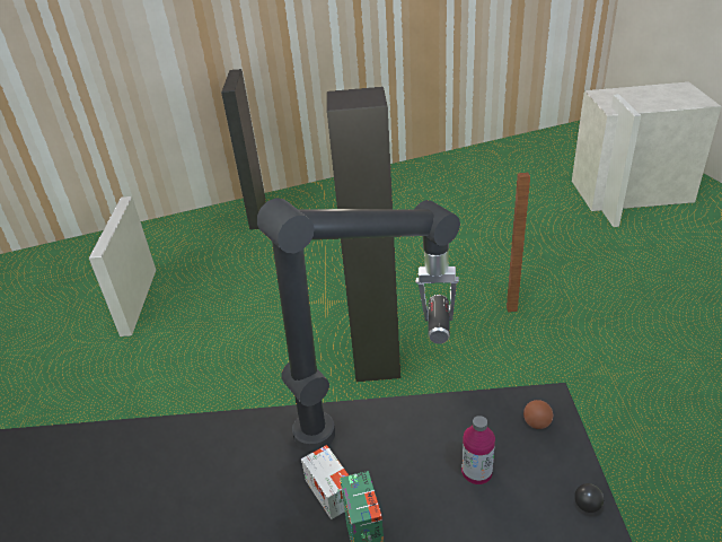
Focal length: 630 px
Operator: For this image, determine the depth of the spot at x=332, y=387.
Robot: around 2.90 meters
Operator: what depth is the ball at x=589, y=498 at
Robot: around 1.28 meters
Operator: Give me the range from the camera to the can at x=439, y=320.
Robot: around 1.55 meters
